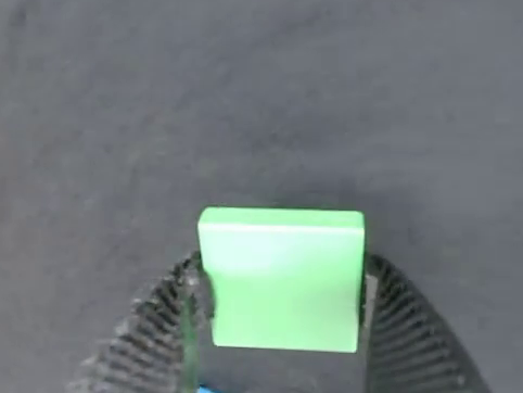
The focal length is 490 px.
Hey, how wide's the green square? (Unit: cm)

~3.8 cm

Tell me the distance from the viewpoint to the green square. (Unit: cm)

~12.1 cm

